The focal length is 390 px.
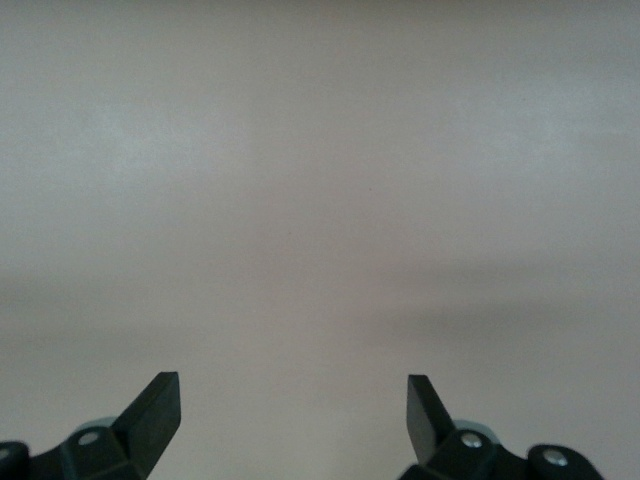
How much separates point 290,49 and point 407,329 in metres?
0.43

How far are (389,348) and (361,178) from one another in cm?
25.5

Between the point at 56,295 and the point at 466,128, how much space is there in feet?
2.06

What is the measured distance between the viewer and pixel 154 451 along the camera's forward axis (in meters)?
0.12

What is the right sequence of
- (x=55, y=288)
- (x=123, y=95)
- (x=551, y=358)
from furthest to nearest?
(x=551, y=358) > (x=55, y=288) > (x=123, y=95)

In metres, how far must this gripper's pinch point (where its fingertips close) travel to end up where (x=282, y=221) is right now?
0.40

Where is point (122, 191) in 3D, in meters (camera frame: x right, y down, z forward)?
(-0.278, -0.070, 0.535)

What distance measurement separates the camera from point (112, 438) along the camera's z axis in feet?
0.36

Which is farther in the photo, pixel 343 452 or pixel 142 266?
pixel 343 452

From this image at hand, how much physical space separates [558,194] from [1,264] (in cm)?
80.1

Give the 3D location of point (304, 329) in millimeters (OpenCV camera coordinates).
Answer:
(-26, 129, 570)

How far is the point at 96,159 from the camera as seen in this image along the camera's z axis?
528 millimetres

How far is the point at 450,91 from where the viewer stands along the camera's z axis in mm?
528

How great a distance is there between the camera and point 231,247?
1.804 feet

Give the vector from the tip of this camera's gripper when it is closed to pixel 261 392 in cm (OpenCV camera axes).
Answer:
(-8.1, 16.8, 41.8)

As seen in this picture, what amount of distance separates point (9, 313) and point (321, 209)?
1.559ft

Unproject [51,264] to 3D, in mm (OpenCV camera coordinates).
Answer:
(-386, 33, 546)

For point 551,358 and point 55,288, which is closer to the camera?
point 55,288

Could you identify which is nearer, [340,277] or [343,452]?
[340,277]

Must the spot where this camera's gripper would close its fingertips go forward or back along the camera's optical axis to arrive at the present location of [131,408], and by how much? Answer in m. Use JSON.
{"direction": "back", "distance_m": 0.042}

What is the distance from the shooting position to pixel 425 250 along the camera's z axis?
1.831 feet

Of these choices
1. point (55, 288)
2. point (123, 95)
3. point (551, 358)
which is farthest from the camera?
point (551, 358)

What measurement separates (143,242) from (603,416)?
748mm

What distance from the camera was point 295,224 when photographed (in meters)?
0.55

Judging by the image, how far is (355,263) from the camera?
558 mm

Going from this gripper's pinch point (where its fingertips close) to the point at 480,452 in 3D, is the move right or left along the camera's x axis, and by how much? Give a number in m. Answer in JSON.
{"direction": "right", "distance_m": 0.052}

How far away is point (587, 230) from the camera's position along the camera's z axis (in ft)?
1.84
